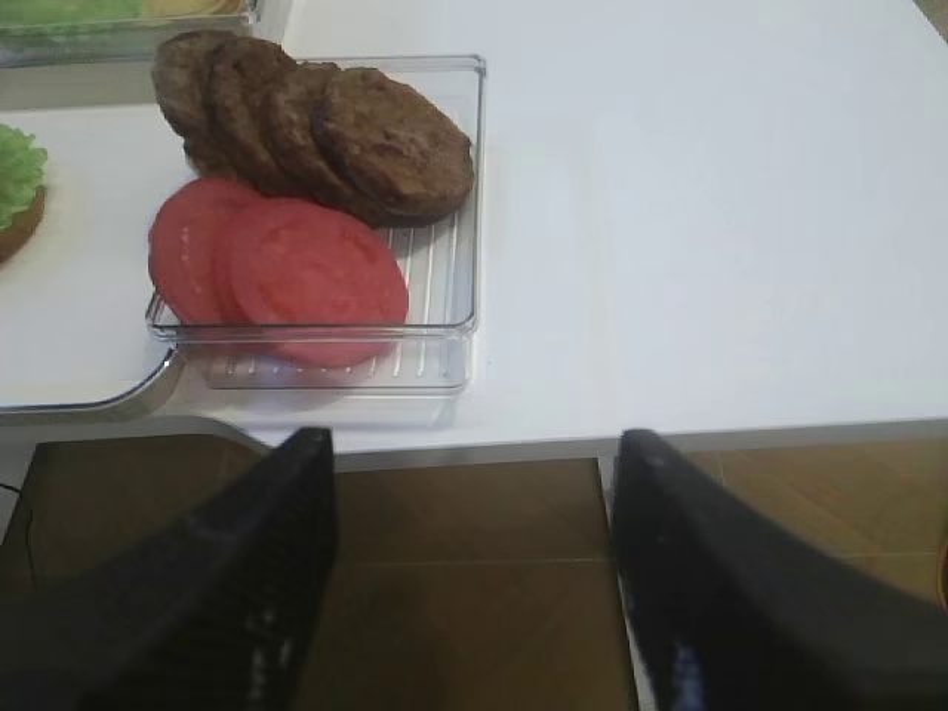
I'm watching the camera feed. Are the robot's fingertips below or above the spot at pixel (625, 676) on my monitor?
above
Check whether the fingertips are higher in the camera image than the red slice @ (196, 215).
no
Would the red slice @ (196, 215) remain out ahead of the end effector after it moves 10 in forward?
no
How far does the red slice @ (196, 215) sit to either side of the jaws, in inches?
left 4.7 in
